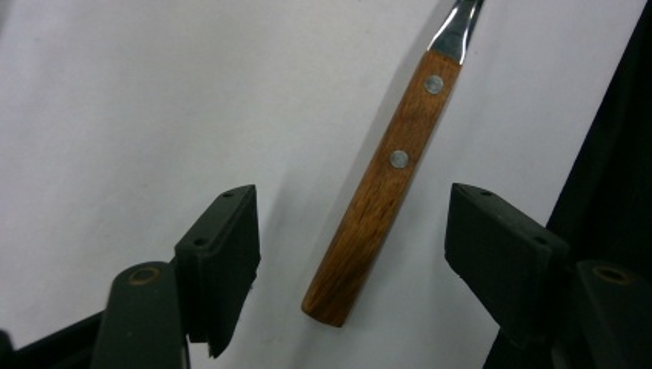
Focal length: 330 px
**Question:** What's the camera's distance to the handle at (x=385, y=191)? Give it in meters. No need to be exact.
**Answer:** Close to 0.12 meters.

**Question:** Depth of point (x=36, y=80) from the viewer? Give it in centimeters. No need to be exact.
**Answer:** Around 12 centimeters.

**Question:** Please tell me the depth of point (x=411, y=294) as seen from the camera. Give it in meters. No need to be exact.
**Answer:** Around 0.12 meters.

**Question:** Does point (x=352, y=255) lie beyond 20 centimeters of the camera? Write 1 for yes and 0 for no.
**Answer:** 0

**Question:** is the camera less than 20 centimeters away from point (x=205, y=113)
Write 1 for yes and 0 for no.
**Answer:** 1

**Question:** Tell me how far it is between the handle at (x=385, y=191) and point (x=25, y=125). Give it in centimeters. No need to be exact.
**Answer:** Around 13 centimeters, point to point.

